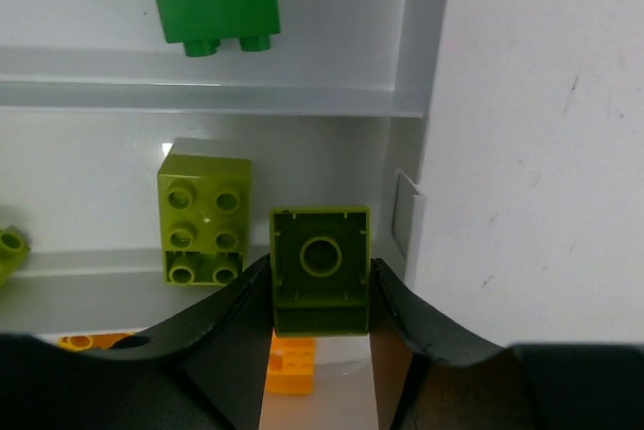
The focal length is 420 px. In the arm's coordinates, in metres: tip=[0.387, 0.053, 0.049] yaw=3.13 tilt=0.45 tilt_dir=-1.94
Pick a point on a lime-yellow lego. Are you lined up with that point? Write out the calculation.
Lime-yellow lego: pixel (319, 259)
Going straight down, the gripper lands at: (321, 263)
Gap right in the picture ~ -0.002 m
Gap up in the picture ~ 0.006 m
Picture right, in the arm's axes = (cos(yaw), sin(yaw)) = (cos(3.13), sin(3.13)) = (-1.000, 0.012)
Picture up, in the arm's axes = (-sin(yaw), cos(yaw)) = (-0.012, -1.000)
Move = gap right * picture right + gap up * picture up = -0.002 * (-1.000, 0.012) + 0.006 * (-0.012, -1.000) = (0.002, -0.006) m
New position = tip + move = (0.387, 0.053) + (0.002, -0.006) = (0.389, 0.047) m
Distance to move = sqrt(0.002**2 + (-0.006)**2) = 0.006 m
Lined up (within 0.02 m)? 0.006 < 0.02, so yes
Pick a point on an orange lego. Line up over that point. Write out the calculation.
Orange lego: pixel (291, 362)
Going straight down, the gripper lands at: (321, 263)
Gap right in the picture ~ -0.013 m
Gap up in the picture ~ -0.080 m
Picture right, in the arm's axes = (cos(yaw), sin(yaw)) = (cos(3.13), sin(3.13)) = (-1.000, 0.012)
Picture up, in the arm's axes = (-sin(yaw), cos(yaw)) = (-0.012, -1.000)
Move = gap right * picture right + gap up * picture up = -0.013 * (-1.000, 0.012) + (-0.080) * (-0.012, -1.000) = (0.014, 0.080) m
New position = tip + move = (0.387, 0.053) + (0.014, 0.080) = (0.401, 0.133) m
Distance to move = sqrt(0.014**2 + 0.080**2) = 0.081 m
Lined up to begin with (within 0.02 m)? 0.081 >= 0.02, so no
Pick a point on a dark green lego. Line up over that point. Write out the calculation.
Dark green lego: pixel (214, 2)
Going straight down, the gripper lands at: (321, 263)
Gap right in the picture ~ -0.028 m
Gap up in the picture ~ 0.084 m
Picture right, in the arm's axes = (cos(yaw), sin(yaw)) = (cos(3.13), sin(3.13)) = (-1.000, 0.012)
Picture up, in the arm's axes = (-sin(yaw), cos(yaw)) = (-0.012, -1.000)
Move = gap right * picture right + gap up * picture up = -0.028 * (-1.000, 0.012) + 0.084 * (-0.012, -1.000) = (0.027, -0.084) m
New position = tip + move = (0.387, 0.053) + (0.027, -0.084) = (0.414, -0.031) m
Distance to move = sqrt(0.027**2 + (-0.084)**2) = 0.088 m
Lined up to begin with (within 0.02 m)? 0.088 >= 0.02, so no
